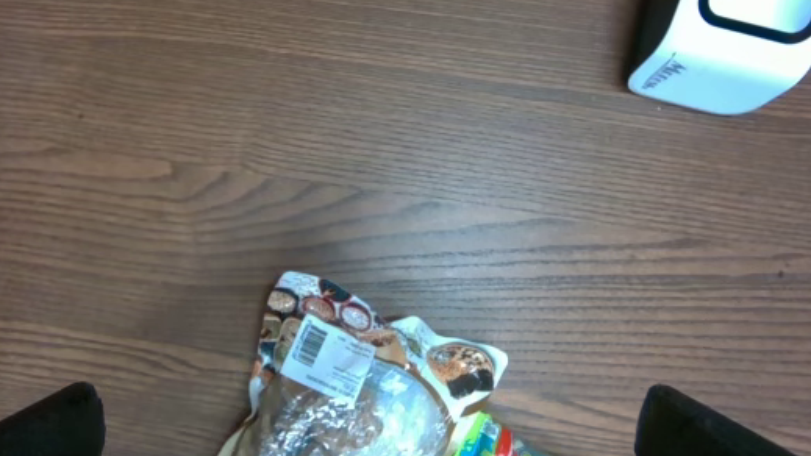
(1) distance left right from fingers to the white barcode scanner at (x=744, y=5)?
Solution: Right by 22.5 cm
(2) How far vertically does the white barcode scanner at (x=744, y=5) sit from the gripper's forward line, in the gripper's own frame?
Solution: Up by 6.4 cm
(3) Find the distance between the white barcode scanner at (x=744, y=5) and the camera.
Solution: 29.6 cm
